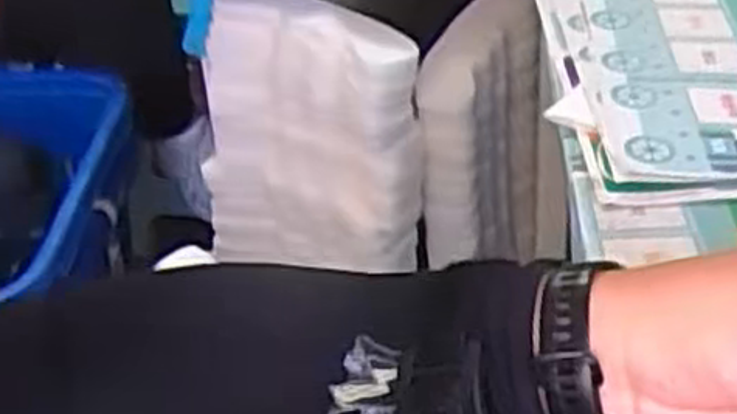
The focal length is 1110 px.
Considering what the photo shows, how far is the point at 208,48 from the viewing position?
1.377 metres

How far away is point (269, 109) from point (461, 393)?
1.031 meters

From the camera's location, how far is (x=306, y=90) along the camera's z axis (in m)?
1.294

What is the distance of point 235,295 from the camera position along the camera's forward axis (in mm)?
461

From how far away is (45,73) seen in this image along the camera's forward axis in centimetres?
181.7

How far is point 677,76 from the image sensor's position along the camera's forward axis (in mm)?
970

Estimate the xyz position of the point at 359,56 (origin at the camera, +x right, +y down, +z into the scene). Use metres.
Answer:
(-0.008, -0.164, 1.218)

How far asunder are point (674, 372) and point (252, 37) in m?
1.060

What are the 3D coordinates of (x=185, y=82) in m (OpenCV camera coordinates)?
(-0.301, -0.210, 1.927)

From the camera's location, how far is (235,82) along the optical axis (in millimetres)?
1352

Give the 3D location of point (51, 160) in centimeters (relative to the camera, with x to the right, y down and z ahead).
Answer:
(-47.0, -7.2, 176.9)

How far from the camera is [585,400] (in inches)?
13.51

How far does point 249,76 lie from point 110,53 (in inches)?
25.95

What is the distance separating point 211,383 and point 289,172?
102.6cm

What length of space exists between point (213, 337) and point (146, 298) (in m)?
0.032

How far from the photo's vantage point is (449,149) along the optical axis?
1.333m

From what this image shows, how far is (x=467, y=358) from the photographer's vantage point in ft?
1.194
